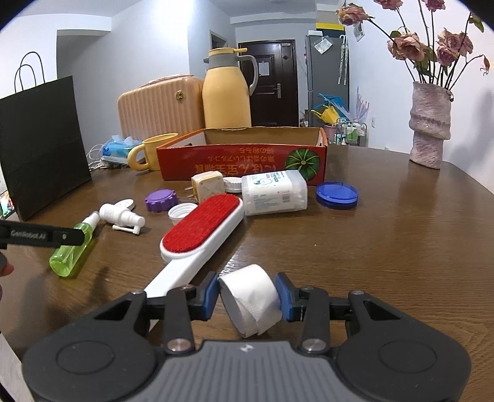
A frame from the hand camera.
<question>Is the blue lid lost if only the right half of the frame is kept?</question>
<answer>no</answer>
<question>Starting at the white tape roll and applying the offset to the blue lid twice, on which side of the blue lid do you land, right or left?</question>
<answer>right</answer>
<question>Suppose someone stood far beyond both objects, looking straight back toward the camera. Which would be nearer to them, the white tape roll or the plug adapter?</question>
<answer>the plug adapter</answer>
